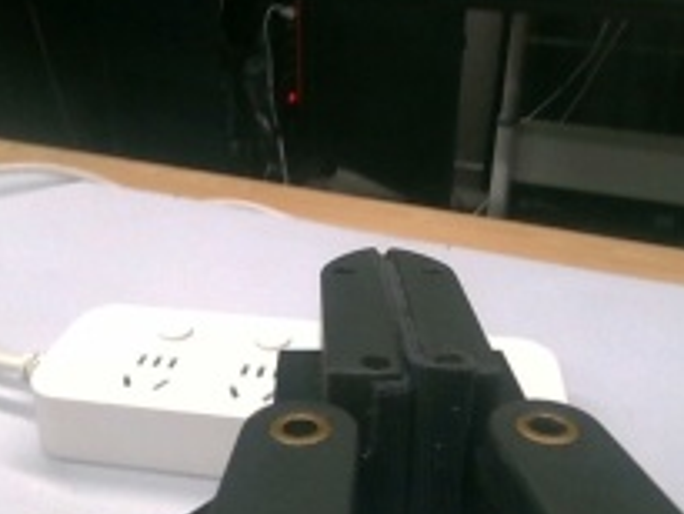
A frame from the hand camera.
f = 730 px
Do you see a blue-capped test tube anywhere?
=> no
